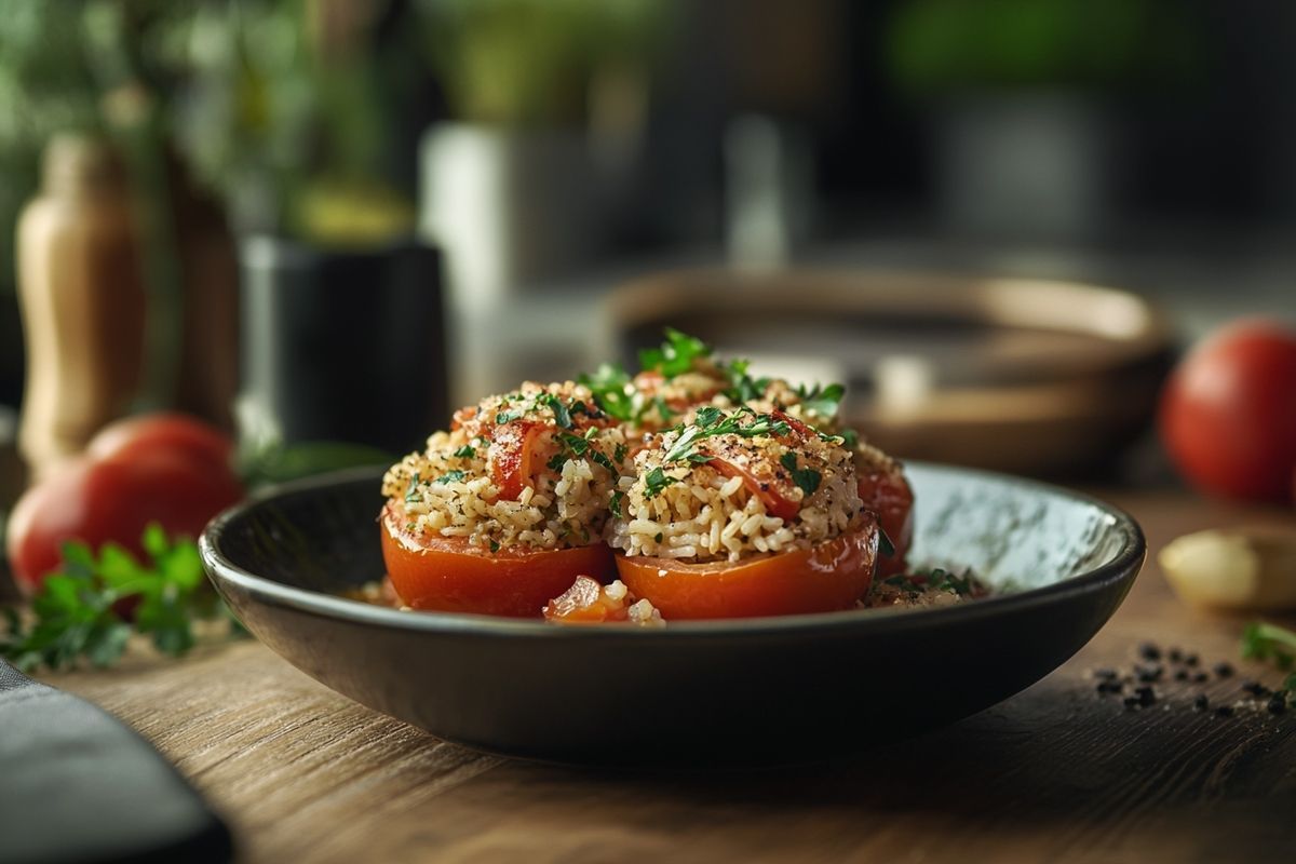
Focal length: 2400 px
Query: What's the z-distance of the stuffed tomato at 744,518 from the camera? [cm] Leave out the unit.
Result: 58.6
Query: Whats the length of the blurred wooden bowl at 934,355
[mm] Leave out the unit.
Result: 242
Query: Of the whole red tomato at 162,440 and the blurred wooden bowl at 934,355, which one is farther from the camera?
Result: blurred wooden bowl
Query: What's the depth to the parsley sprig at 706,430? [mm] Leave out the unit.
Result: 608
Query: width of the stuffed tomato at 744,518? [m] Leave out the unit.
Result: 0.065
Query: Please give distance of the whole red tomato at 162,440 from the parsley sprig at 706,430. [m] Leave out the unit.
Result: 0.256
